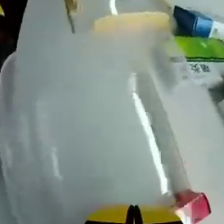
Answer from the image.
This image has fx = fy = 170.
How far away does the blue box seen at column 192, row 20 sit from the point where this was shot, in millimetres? About 211 mm
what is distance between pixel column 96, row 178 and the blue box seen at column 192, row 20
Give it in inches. About 9.7 in
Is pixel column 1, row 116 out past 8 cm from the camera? Yep
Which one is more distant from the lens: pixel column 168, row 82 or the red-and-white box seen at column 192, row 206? Pixel column 168, row 82
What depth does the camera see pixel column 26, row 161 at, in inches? About 6.7 in
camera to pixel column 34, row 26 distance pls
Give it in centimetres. About 24.3 cm
